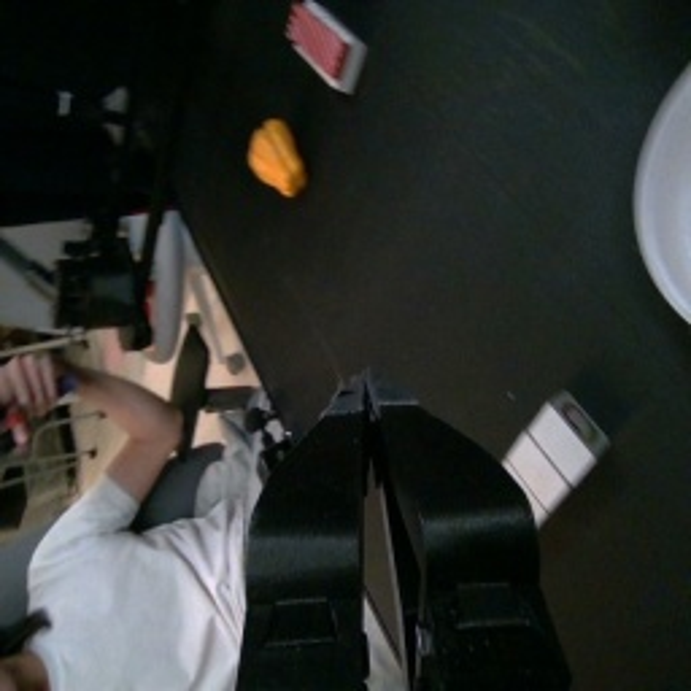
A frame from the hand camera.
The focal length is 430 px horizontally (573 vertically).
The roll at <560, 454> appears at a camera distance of 11.3in.
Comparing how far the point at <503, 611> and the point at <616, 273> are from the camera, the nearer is the point at <503, 611>.
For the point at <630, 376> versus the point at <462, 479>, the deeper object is the point at <630, 376>.
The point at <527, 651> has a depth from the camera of 2.5in.
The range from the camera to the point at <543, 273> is 12.8in.
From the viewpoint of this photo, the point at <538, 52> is 12.9in away.
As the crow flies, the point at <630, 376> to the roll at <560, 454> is 2.3in.
